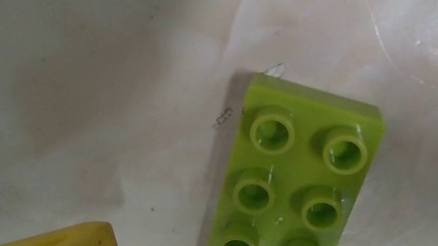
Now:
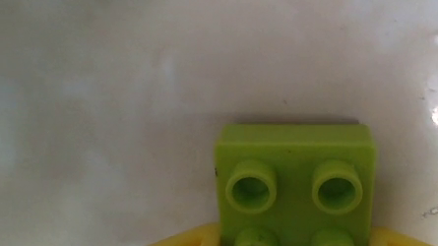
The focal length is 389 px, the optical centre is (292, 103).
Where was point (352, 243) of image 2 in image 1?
moved
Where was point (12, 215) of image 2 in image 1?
out of view
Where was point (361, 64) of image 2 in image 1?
[87, 5]
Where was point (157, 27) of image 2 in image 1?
out of view
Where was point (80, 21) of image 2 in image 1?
out of view
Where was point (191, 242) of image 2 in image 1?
on the gripper
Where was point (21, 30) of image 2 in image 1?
out of view
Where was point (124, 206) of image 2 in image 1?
out of view
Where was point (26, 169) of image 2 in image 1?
out of view
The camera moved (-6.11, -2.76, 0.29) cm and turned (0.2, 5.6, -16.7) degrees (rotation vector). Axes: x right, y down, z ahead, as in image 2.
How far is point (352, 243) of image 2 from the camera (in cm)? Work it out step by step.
In image 1: it moved, so can't triangulate
Depth ≈ 7.8 cm
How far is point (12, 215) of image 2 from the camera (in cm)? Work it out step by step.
In image 1: out of view, so can't triangulate
Depth ≈ 9.8 cm
